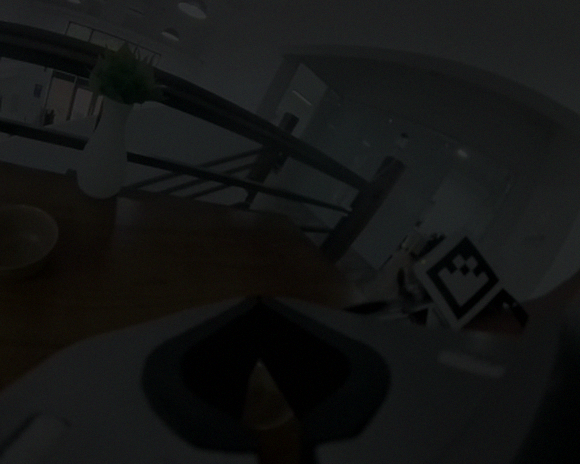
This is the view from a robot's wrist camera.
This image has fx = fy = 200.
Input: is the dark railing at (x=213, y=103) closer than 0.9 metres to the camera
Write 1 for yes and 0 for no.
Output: 1
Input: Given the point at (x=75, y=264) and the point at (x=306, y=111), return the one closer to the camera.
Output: The point at (x=75, y=264)
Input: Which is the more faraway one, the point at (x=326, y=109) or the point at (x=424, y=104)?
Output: The point at (x=326, y=109)
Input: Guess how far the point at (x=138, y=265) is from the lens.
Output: About 0.28 metres
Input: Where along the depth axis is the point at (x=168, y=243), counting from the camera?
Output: About 0.35 metres
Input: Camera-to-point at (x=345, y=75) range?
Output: About 3.37 metres
